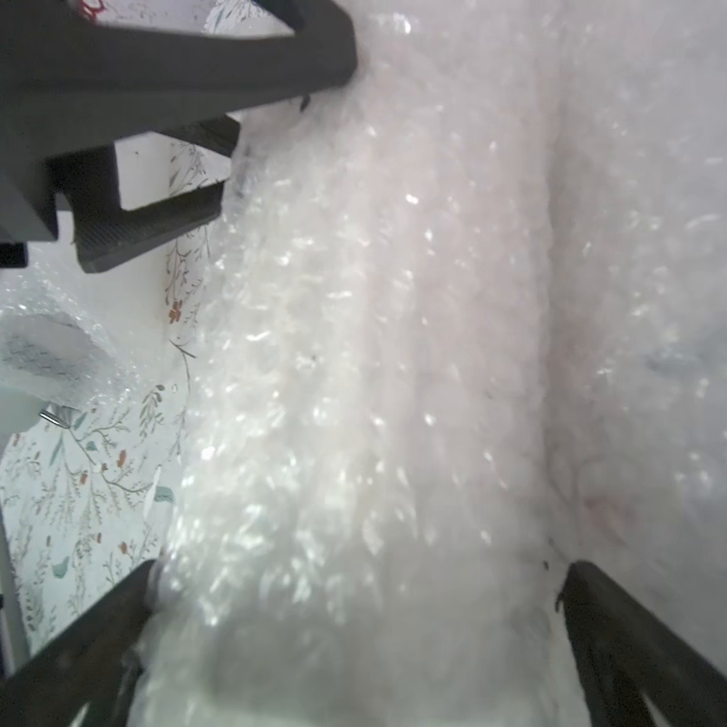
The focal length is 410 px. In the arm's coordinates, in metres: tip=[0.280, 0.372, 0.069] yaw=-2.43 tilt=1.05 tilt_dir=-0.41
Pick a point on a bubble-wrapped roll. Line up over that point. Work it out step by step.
Bubble-wrapped roll: at (45, 352)
Going straight down, the gripper lands at: (371, 588)
Gap right in the image: about -0.275 m
Gap up in the image: about 0.126 m
Image right, in the arm's axes = (cos(yaw), sin(yaw)) = (cos(-2.43), sin(-2.43)) = (-0.757, -0.653)
Image up, in the arm's axes = (-sin(yaw), cos(yaw)) = (0.653, -0.757)
Move = gap right * image right + gap up * image up = -0.275 * (-0.757, -0.653) + 0.126 * (0.653, -0.757) = (0.290, 0.084) m
Target = tip + move = (0.280, 0.372) + (0.290, 0.084) = (0.570, 0.456) m
Distance to move = sqrt(0.290^2 + 0.084^2) = 0.302 m
Lined up already (within 0.02 m)? 0.302 >= 0.02, so no
